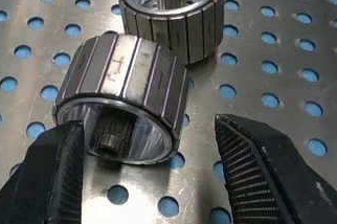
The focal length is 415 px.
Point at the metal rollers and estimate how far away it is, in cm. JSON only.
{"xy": [122, 98], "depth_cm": 10.3}
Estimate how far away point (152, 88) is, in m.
0.107
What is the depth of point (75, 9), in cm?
16.4
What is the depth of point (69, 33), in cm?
15.8
